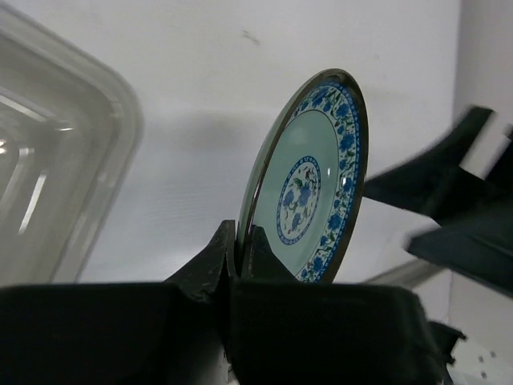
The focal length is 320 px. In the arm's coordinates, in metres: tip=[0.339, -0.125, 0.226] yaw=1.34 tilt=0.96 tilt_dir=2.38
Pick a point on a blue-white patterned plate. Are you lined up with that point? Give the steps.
Blue-white patterned plate: at (305, 184)
Going straight down, the gripper lands at: (129, 194)
Gap right in the image: about 0.063 m
Gap up in the image: about 0.018 m
Image right, in the arm's axes = (cos(yaw), sin(yaw)) = (cos(1.34), sin(1.34)) = (0.229, 0.973)
Image up, in the arm's axes = (-sin(yaw), cos(yaw)) = (-0.973, 0.229)
Move = gap right * image right + gap up * image up = 0.063 * (0.229, 0.973) + 0.018 * (-0.973, 0.229) = (-0.003, 0.065) m
Target = tip + move = (0.339, -0.125) + (-0.003, 0.065) = (0.336, -0.060) m
Distance to move = sqrt((-0.003)^2 + 0.065^2) = 0.065 m
Lined up (within 0.02 m)? 0.065 >= 0.02, so no
